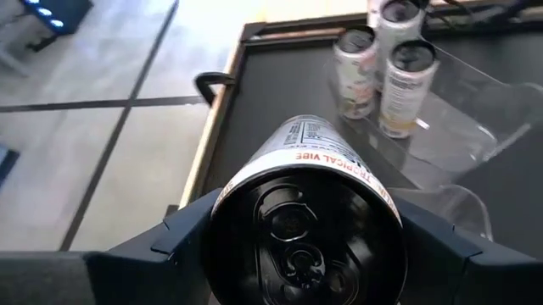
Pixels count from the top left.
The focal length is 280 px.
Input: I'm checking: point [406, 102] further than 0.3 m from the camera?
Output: Yes.
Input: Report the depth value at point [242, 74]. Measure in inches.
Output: 24.6 in.
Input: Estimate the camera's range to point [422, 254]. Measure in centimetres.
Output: 7.2 cm.
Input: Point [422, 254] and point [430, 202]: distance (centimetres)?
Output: 38.3 cm.
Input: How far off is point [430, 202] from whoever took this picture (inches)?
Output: 15.8 in.
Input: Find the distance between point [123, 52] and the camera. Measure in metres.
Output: 2.195 m.
